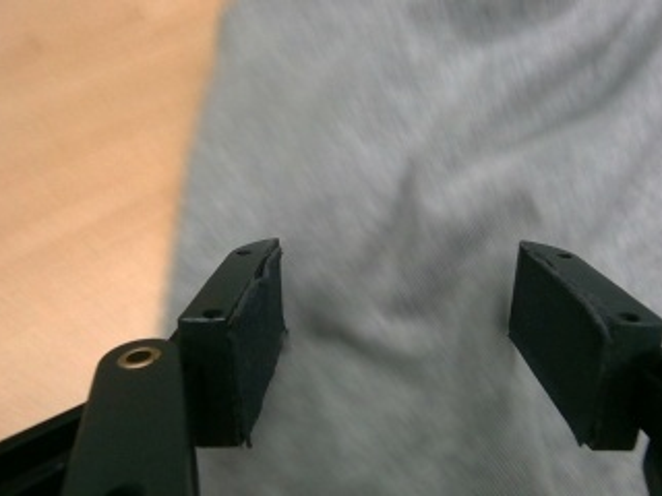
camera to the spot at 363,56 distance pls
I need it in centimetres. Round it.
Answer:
It's about 18 cm away.
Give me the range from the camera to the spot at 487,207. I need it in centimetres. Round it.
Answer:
Close to 14 cm.
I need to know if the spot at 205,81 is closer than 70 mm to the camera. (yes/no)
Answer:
No.
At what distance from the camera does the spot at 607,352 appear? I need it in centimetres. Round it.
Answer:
The spot at 607,352 sits about 7 cm away.
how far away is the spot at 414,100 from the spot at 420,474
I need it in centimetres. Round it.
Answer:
Somewhere around 12 cm.
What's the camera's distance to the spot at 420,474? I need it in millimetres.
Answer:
Looks like 105 mm.
